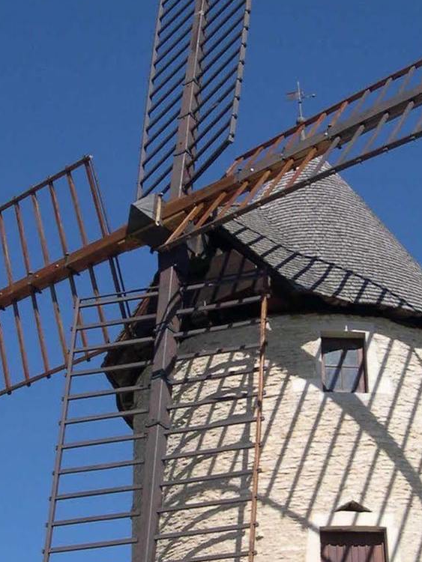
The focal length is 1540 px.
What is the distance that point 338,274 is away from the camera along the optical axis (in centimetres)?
1601

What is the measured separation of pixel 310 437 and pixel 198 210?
2.85 meters

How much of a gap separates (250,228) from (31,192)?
10.4ft

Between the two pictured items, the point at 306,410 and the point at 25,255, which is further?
the point at 25,255

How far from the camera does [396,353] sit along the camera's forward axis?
1572 centimetres

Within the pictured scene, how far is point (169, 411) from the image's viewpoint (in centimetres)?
1598

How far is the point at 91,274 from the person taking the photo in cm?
1759

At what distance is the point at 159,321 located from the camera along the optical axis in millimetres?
16372

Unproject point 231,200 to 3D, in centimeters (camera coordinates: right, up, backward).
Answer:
(22, 84, -1619)

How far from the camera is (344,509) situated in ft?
48.9

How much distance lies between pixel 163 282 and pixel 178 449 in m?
1.93

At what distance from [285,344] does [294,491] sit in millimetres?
1589

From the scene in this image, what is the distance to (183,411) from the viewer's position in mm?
16042

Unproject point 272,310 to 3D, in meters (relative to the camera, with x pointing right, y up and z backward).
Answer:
(0.64, -0.31, -15.93)

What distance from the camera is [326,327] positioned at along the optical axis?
15771mm

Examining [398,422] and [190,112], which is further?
[190,112]

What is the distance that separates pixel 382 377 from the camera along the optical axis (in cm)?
1555

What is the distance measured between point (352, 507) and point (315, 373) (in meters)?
1.46

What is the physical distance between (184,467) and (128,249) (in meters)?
2.83

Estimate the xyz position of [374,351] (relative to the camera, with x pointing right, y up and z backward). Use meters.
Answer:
(1.67, -0.72, -15.64)
